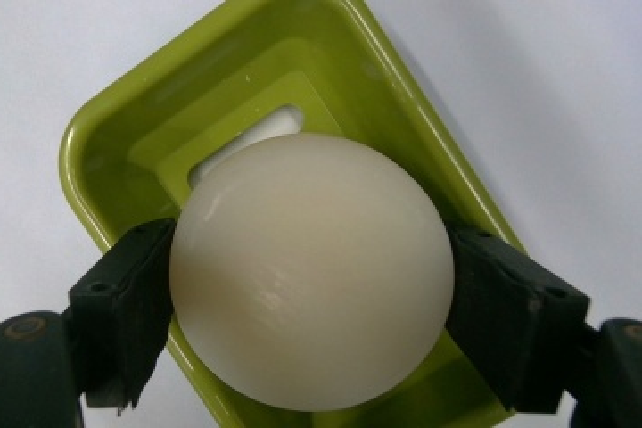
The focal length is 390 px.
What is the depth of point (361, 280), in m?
0.07
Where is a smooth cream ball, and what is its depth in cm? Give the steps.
Pixel: (312, 263)
Endpoints: (172, 272), (452, 272)
Size in the image = 452 − 172 = 280 px
True size ≈ 5.7 cm
Distance from the camera = focal length × true size / size in the image = 390 × 5.7 / 280 = 7.9 cm
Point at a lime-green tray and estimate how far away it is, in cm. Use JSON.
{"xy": [271, 54], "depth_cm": 11.5}
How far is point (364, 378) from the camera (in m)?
0.07
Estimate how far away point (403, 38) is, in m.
0.12
